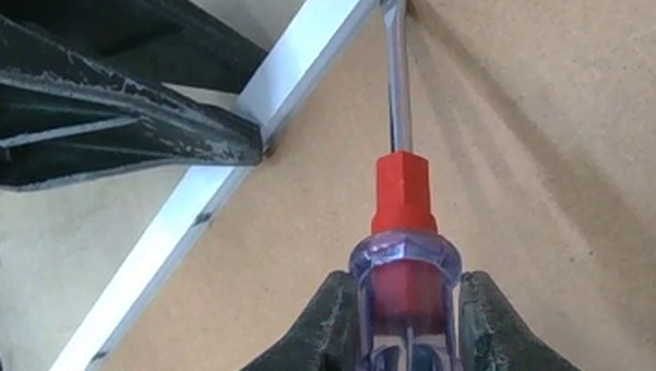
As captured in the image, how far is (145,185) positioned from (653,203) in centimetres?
21.8

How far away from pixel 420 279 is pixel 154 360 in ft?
0.642

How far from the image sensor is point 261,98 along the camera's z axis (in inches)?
9.70

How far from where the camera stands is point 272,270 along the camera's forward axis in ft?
0.820

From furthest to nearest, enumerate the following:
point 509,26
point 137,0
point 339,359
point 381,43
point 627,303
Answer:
point 137,0, point 381,43, point 509,26, point 627,303, point 339,359

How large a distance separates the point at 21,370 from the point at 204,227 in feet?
0.685

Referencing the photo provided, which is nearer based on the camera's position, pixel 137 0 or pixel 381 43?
pixel 381 43

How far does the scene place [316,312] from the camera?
0.121m

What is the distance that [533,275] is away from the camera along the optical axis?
17.7cm

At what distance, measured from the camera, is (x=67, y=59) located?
8.40 inches

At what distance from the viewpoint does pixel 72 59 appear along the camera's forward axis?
0.703ft

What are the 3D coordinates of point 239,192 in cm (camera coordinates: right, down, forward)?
(-2.7, 0.3, 26.2)

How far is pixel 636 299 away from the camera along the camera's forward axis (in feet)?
0.519

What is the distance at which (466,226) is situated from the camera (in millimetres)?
191

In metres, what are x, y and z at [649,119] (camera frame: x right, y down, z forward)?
(0.064, -0.013, 0.155)

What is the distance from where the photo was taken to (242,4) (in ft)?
0.888

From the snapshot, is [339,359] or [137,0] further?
[137,0]

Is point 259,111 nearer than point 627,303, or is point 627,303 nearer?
point 627,303

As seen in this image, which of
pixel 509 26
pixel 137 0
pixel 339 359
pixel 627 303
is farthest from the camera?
pixel 137 0

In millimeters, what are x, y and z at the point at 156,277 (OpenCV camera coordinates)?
(-62, 34, 301)

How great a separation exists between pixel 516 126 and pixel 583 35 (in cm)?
2.5

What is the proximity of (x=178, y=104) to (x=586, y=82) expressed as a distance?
11.3 centimetres

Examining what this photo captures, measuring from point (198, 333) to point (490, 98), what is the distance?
0.484ft
